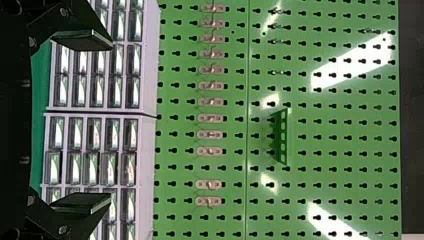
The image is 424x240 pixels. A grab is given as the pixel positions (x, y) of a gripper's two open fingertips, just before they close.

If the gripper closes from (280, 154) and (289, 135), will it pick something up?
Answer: No

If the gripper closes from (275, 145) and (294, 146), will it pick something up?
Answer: Yes

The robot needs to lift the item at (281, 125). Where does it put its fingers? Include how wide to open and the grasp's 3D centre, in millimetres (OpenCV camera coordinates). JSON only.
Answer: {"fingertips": [[273, 136], [296, 139]], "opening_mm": 66, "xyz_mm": [207, 46, 621]}

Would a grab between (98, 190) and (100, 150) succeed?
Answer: No

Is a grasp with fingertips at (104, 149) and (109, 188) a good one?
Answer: Yes

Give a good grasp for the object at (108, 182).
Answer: [[108, 188], [109, 149]]

